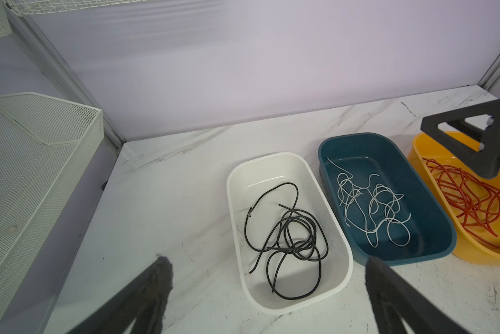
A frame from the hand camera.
(1) Quick one: depth of the blue bin at x=366, y=153? Tell me briefly.
Solution: The blue bin at x=366, y=153 sits 45.2 centimeters from the camera.
(2) What's the horizontal offset of the yellow bin at x=473, y=250 from the tool tip in this view? Answer in a sentence.
Solution: To line the gripper up with the yellow bin at x=473, y=250, it needs to move 30.3 centimeters right.
(3) Where is the blue bin at x=366, y=153 left-right relative to the gripper fingers, and how far? Answer in a sentence.
Solution: The lateral shift required before the jaws line up with the blue bin at x=366, y=153 is 22.9 centimeters right.
(4) gap between jaw tips and the white plastic tub at x=270, y=170? Answer in a sentence.
Solution: The white plastic tub at x=270, y=170 is located 32.9 centimeters from the end effector's fingertips.
(5) How much farther forward along the approach axis is the yellow bin at x=473, y=250 than the fingertips? Answer in a sentence.
Solution: Counting only the direction the gripper points, the yellow bin at x=473, y=250 is ahead of the jaw tips by 13.4 centimeters.
